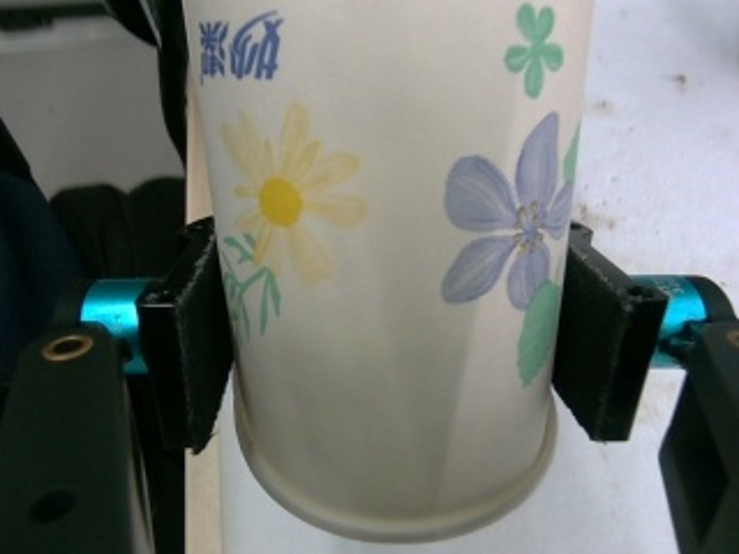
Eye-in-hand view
**From where this photo was taken, how far away is pixel [336, 305] in cm?**
About 7.7 centimeters

**From where this photo was taken, how far away is the cup wall @ [382, 289] in cm?**
About 7.5 centimeters

**Give me the range from the camera to pixel [435, 442]. Give it in cm.**
About 8.4 centimeters

**Depth reading at pixel [130, 303] in cm?**
About 8.0 centimeters

